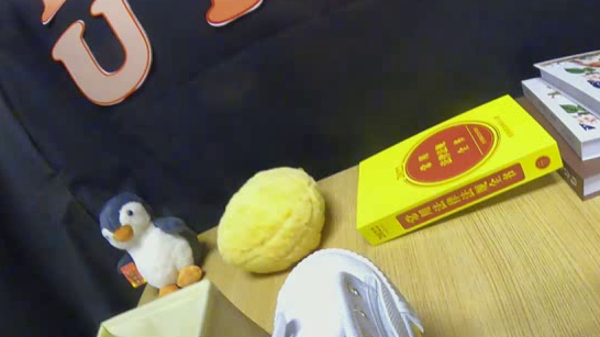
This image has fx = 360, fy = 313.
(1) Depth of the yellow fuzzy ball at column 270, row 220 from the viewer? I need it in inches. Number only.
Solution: 18.0
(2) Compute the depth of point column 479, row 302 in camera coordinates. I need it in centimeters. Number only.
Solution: 28.4
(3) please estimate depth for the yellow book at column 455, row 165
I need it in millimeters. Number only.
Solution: 408
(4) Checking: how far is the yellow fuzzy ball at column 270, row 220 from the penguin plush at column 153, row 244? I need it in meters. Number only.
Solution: 0.284
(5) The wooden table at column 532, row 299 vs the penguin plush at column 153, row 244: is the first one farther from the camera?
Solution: No
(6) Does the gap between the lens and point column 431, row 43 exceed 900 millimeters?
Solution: No
